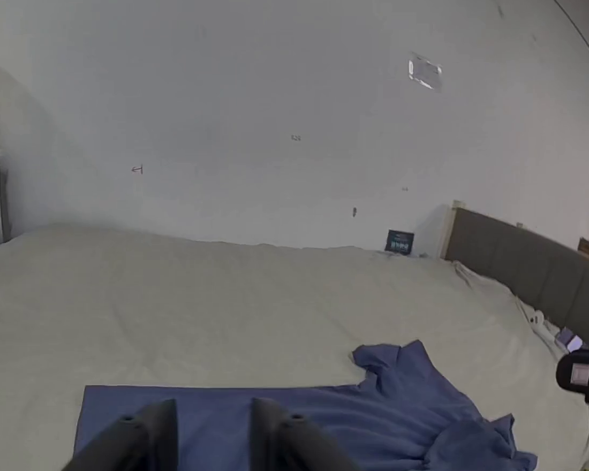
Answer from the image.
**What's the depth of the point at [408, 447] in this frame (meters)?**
0.337 meters

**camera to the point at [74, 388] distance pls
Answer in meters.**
0.305 meters

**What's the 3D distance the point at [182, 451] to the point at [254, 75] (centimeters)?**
128.4 centimeters

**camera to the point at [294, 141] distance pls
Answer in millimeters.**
1285 millimeters

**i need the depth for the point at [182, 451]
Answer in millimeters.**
273 millimeters

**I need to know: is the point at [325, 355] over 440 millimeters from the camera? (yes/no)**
Yes

